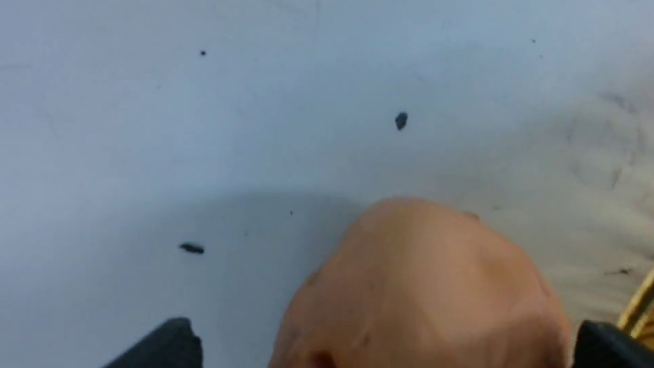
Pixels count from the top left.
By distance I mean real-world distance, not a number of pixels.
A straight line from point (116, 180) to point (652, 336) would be 14.7 cm long.
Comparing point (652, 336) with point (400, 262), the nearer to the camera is point (400, 262).
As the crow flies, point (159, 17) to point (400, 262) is 9.1 cm.
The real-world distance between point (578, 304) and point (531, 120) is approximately 5.3 cm.
